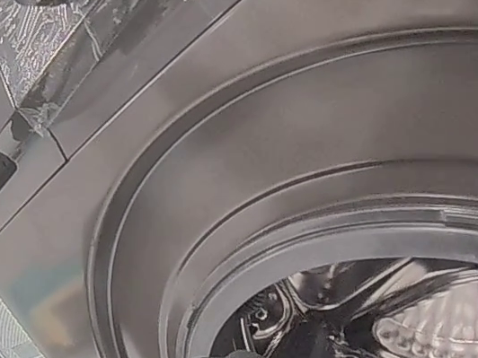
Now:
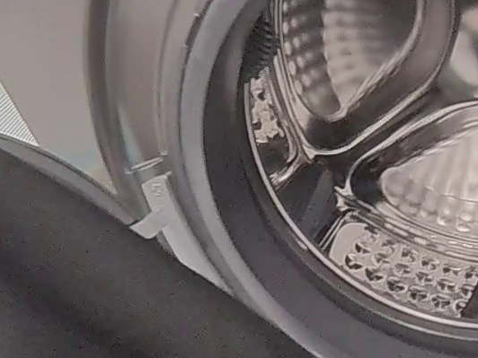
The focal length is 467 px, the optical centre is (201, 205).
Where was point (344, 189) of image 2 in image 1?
[340, 340]
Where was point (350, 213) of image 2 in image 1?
out of view
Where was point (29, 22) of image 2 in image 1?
[33, 272]
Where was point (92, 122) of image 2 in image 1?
out of view
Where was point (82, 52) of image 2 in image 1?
[88, 309]
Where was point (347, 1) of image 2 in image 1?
hidden
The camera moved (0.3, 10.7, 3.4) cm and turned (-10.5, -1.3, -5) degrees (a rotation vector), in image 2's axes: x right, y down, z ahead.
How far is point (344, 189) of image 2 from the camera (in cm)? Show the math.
In image 1: (340, 340)
Lens distortion: too large to triangulate
Depth ~ 58.9 cm
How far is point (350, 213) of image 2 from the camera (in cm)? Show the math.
In image 1: out of view, so can't triangulate
Depth ~ 59.0 cm
